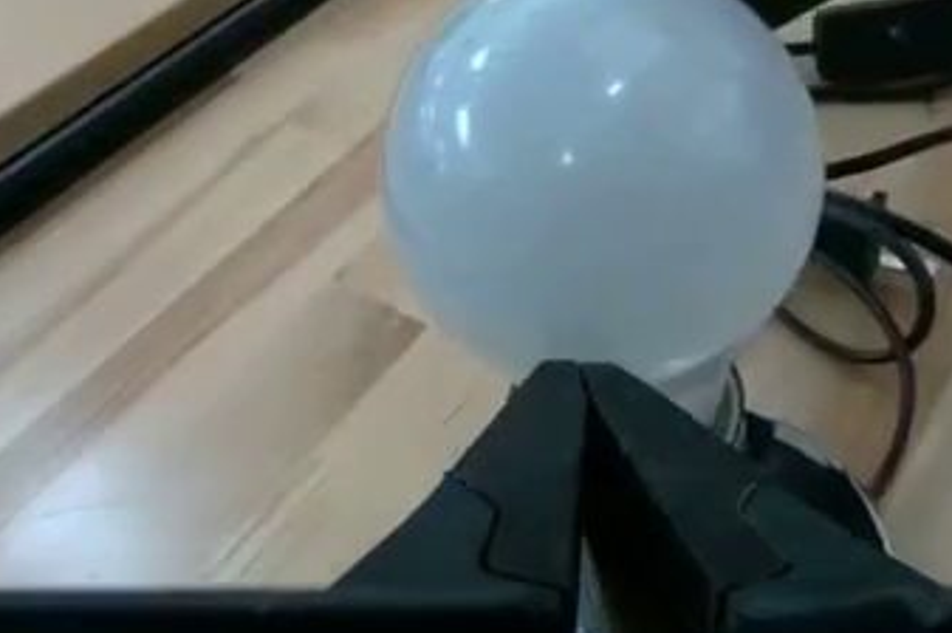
What forward distance along the approach axis separates the fingertips from the bulb? (Unit: m) Round it. 0.01m or so.
Across and up/down, how far is the bulb from where the TCP is pointing? (Unit: m) Round it. The offset is 0.00m right and 0.03m up.
